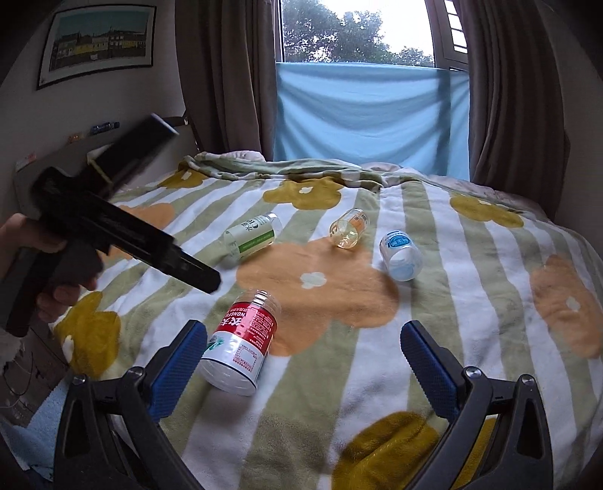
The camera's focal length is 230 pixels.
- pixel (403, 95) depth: 85 cm
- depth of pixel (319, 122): 106 cm
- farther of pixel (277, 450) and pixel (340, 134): pixel (340, 134)
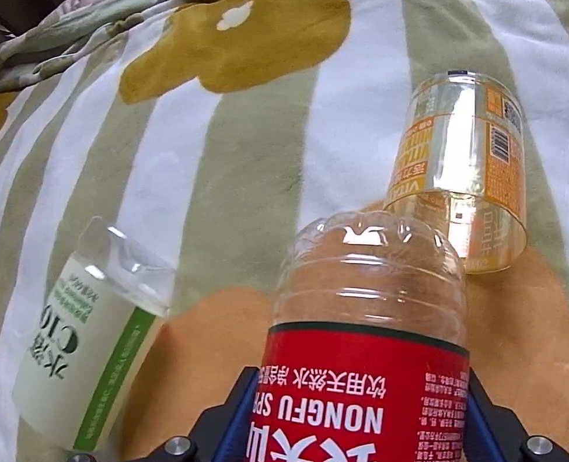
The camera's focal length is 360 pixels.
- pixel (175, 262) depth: 20 cm
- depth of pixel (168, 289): 18 cm
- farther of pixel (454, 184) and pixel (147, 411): pixel (147, 411)
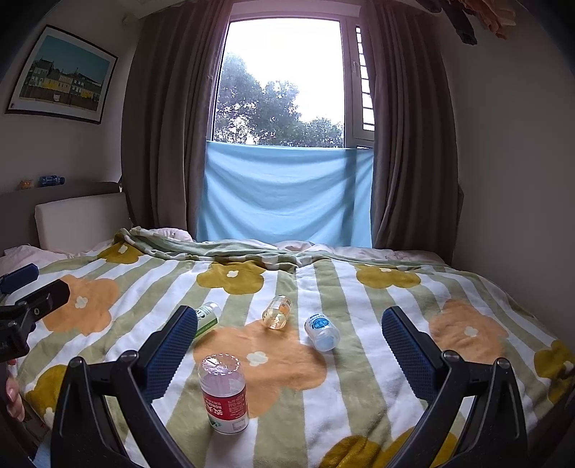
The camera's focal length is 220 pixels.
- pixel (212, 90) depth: 99 cm
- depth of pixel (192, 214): 117 cm
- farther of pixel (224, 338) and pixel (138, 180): pixel (138, 180)
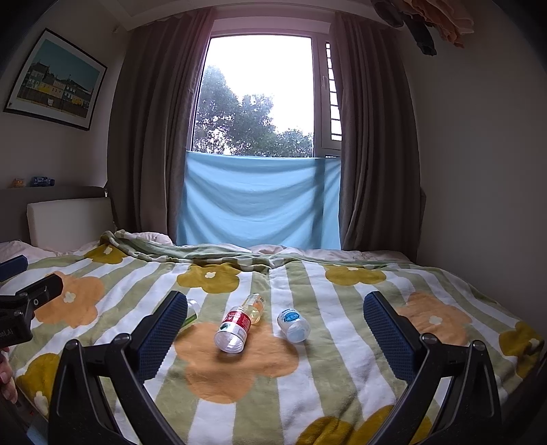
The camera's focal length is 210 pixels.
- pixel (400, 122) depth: 104 cm
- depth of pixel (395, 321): 8 cm
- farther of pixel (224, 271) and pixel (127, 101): pixel (127, 101)
